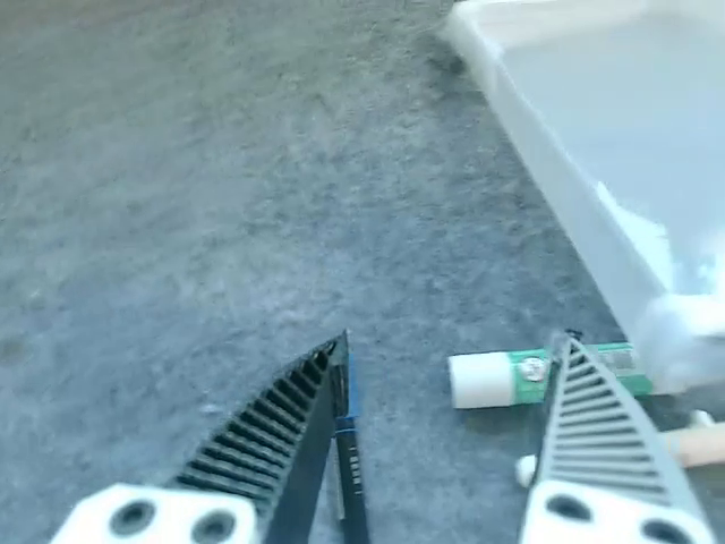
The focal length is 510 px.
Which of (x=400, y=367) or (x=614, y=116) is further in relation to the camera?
(x=614, y=116)

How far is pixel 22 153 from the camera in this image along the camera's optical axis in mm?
285

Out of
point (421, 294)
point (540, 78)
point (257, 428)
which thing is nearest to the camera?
point (257, 428)

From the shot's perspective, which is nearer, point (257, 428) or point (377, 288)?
point (257, 428)

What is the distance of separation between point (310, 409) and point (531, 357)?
0.366 ft

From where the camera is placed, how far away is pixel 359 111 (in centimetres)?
26.8

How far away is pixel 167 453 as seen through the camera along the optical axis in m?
0.201

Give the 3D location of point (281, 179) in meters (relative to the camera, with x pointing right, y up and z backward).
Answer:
(-0.040, 0.045, -0.255)

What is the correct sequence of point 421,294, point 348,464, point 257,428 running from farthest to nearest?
1. point 421,294
2. point 348,464
3. point 257,428

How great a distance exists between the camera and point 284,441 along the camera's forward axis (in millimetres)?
94

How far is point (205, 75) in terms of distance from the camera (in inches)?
11.63

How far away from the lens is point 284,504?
83mm

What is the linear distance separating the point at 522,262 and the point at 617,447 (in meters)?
0.142

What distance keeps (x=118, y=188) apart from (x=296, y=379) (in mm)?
199

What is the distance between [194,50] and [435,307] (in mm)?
216

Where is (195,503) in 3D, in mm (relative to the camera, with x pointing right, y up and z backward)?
(-24, -34, -74)

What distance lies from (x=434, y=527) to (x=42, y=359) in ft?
0.587

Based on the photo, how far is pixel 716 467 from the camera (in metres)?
0.178

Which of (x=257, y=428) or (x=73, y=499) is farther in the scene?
(x=73, y=499)

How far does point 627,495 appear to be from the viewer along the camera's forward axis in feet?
0.248

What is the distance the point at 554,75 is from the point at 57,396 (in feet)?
0.900

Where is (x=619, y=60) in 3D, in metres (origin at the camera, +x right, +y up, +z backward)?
(0.129, 0.105, -0.259)

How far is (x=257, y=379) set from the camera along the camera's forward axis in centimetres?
21.1
